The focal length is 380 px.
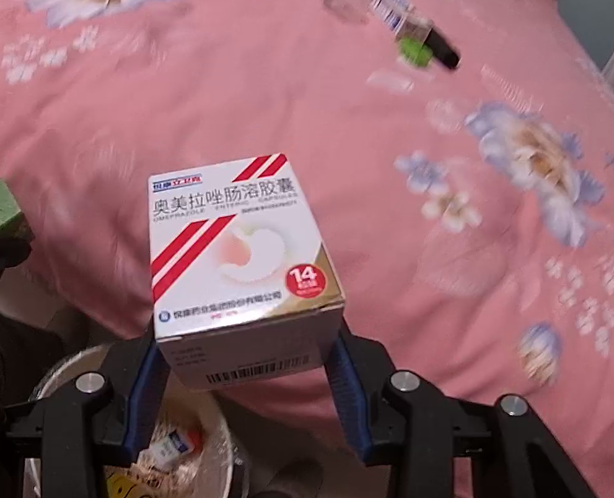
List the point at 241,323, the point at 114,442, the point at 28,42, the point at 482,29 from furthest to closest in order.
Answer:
the point at 482,29, the point at 28,42, the point at 241,323, the point at 114,442

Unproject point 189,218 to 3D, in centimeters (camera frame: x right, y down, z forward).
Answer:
(-3.1, -0.8, 9.7)

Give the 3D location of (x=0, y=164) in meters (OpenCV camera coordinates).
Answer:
(-0.258, -0.069, 0.241)

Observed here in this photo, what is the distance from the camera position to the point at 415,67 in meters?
0.42

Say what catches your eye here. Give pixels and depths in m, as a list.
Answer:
- small packet (389, 8): 0.463 m

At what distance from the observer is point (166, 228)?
94 mm

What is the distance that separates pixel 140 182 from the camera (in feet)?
0.81

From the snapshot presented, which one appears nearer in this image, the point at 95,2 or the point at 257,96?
the point at 257,96

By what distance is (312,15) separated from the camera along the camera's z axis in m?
0.44

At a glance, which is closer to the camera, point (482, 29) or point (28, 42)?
point (28, 42)

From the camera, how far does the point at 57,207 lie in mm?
250

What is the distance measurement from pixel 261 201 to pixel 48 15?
0.47m

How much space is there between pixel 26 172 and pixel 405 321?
1.024 feet

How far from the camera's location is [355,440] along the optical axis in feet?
0.24

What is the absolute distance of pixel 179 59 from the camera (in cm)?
31.5

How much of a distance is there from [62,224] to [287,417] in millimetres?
243

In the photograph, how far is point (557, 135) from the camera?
0.42m

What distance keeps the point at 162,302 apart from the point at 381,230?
0.20m
